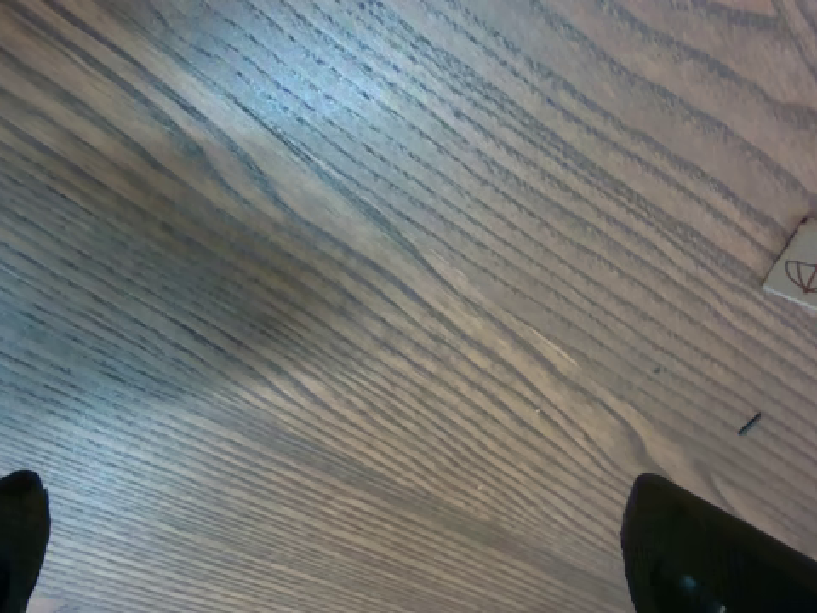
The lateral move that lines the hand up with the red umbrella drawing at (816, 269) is 18.0 centimeters right.
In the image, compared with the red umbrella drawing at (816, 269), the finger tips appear lower.
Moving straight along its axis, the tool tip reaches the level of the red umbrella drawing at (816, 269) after 11.6 centimeters.
